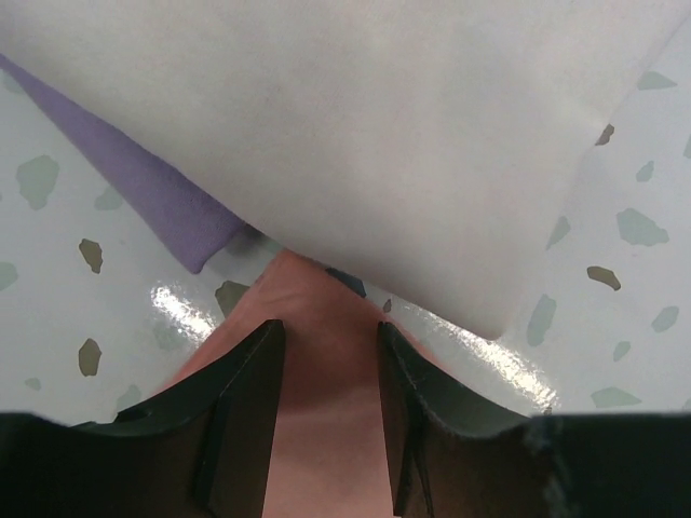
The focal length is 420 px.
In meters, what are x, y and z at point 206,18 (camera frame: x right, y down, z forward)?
(-0.028, -0.047, 0.080)

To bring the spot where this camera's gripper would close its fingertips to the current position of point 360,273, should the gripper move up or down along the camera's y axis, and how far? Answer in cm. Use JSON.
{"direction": "up", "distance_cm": 2.2}

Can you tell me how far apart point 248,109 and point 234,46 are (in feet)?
0.039

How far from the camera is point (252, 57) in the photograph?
8.2 cm

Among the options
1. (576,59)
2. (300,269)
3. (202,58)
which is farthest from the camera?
(300,269)

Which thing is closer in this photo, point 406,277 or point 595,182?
point 406,277

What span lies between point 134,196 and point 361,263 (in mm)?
73

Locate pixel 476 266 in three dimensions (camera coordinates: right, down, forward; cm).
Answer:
(3.2, 0.1, 10.8)

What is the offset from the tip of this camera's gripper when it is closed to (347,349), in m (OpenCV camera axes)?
(0.006, 0.007, 0.003)

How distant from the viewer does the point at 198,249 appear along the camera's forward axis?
0.411ft

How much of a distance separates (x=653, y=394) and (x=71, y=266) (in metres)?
0.220

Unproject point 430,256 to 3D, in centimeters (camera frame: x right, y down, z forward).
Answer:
(1.9, -0.2, 10.4)

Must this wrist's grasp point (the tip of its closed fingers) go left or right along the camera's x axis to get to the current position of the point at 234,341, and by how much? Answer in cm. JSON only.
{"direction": "left", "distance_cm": 3.4}

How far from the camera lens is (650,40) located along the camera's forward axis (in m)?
0.109

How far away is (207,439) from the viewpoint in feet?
0.220

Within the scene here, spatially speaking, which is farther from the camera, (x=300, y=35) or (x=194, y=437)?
(x=300, y=35)

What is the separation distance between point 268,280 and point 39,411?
10.0 cm

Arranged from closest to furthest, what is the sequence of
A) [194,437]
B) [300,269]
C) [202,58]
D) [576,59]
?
1. [194,437]
2. [202,58]
3. [576,59]
4. [300,269]

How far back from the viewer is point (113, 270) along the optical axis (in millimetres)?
152

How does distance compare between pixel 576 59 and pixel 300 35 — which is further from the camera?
pixel 576 59

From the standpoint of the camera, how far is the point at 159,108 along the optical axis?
8.6 cm

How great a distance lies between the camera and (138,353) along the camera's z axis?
154 millimetres

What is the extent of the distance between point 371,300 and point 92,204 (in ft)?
0.351

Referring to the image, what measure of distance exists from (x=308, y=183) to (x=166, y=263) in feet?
0.278

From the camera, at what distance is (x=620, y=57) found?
109 mm

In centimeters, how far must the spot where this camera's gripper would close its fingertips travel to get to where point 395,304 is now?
2.6

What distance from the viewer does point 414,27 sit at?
0.287ft
